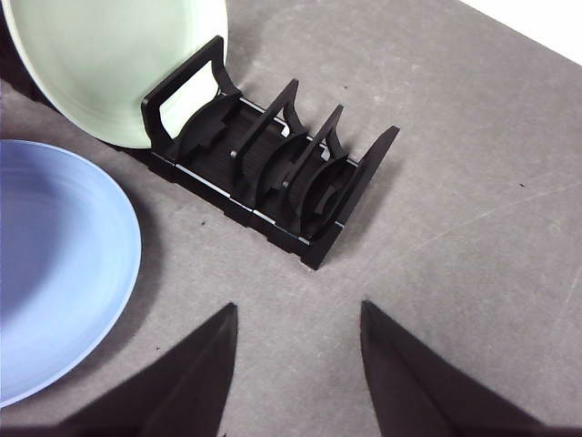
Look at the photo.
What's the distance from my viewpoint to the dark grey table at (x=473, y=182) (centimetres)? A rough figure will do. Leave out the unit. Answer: 44
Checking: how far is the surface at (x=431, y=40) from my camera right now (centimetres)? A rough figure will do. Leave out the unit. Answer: 54
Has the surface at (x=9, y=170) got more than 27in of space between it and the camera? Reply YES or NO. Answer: NO
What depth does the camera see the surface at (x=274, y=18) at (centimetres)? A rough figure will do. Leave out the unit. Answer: 50
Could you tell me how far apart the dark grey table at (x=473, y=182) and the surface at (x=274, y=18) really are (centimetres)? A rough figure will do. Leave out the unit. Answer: 30
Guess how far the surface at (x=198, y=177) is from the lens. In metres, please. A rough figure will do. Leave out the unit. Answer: 0.34
